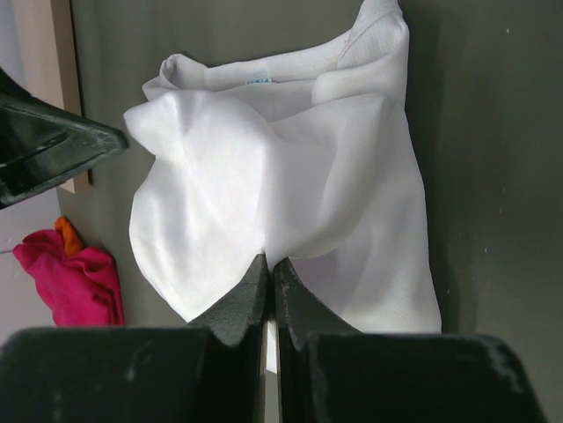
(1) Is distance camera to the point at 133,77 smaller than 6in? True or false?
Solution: false
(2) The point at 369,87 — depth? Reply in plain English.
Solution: From the look of it, the point at 369,87 is 5.9in from the camera.
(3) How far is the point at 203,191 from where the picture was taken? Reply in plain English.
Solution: The camera sees the point at 203,191 at a depth of 8.4in.
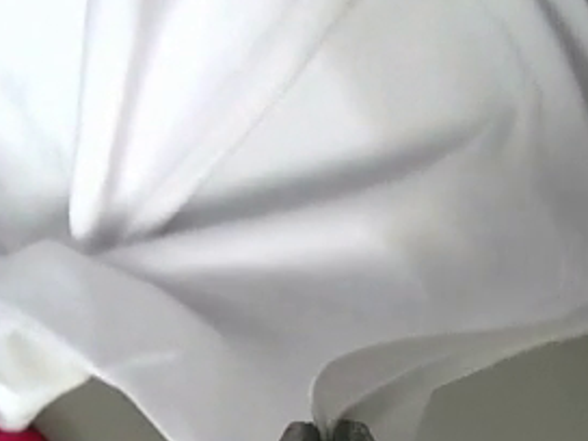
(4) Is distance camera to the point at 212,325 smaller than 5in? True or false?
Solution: false
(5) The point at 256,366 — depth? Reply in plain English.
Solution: From the look of it, the point at 256,366 is 9.7in from the camera.
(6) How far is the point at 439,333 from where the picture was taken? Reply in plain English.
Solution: The camera sees the point at 439,333 at a depth of 7.6in.
